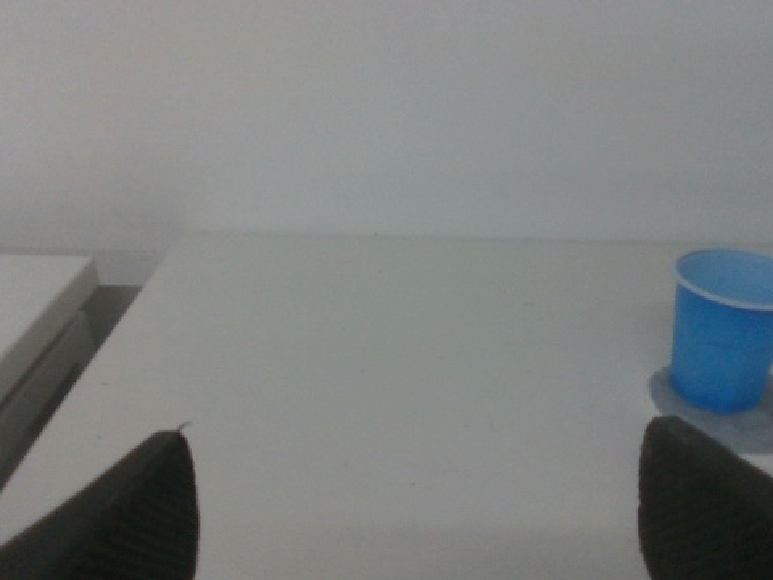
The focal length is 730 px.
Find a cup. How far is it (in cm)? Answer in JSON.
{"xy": [743, 292], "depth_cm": 41.3}
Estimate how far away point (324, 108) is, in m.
0.591
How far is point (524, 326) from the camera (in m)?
0.507
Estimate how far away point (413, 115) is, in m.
0.592
